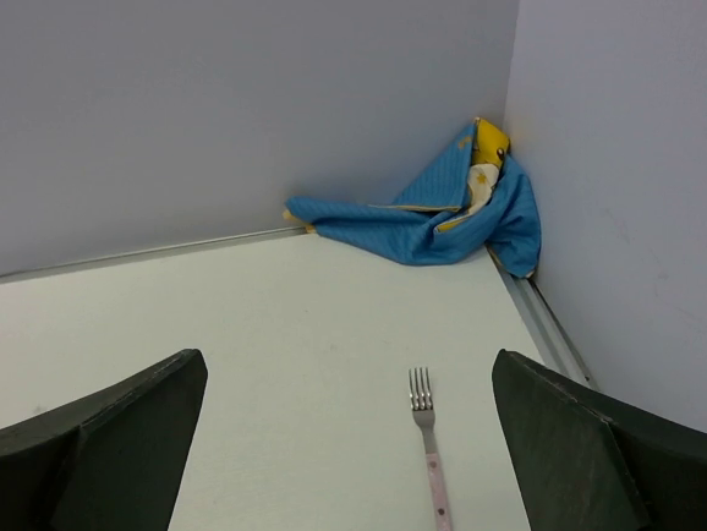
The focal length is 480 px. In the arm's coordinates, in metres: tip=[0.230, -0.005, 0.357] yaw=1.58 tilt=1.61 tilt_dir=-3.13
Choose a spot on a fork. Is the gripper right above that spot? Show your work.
Fork: at (421, 404)
Where the gripper would land: below the image
Gap right in the image ≈ 0.046 m
Gap up in the image ≈ 0.190 m
Image right, in the arm's axes = (cos(yaw), sin(yaw)) = (cos(1.58), sin(1.58)) = (-0.009, 1.000)
Image up, in the arm's axes = (-sin(yaw), cos(yaw)) = (-1.000, -0.009)
Move = gap right × image right + gap up × image up = 0.046 × (-0.009, 1.000) + 0.190 × (-1.000, -0.009) = (-0.190, 0.044) m
Goal = tip + move = (0.230, -0.005) + (-0.190, 0.044) = (0.040, 0.039) m
Distance to move = √((-0.190)² + 0.044²) = 0.195 m
Lined up (within 0.02 m)? 0.195 ≥ 0.02, so no
